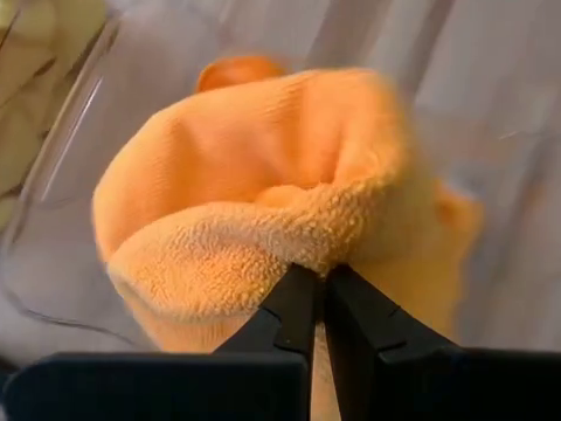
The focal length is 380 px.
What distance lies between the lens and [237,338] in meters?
0.062

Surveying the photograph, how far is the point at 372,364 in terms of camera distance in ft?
0.200

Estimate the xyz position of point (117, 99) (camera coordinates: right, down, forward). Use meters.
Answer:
(-0.130, -0.088, 0.302)

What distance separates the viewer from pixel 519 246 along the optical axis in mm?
260

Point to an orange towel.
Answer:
(258, 200)

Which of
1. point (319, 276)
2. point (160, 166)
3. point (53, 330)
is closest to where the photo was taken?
point (319, 276)

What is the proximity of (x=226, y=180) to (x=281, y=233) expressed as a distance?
1.89 inches

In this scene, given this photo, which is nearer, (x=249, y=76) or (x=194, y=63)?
(x=249, y=76)

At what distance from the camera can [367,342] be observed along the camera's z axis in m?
0.063

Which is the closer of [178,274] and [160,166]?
[178,274]

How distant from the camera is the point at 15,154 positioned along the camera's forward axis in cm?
26.6

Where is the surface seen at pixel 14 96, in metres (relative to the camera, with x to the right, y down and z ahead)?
(-0.173, -0.074, 0.246)

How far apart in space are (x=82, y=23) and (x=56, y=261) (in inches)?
7.12

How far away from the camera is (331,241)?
0.318 feet

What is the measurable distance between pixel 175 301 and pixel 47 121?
248mm

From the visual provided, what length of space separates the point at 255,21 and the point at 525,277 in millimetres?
276

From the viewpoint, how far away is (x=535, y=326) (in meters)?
0.252

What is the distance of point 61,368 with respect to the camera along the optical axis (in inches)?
1.35
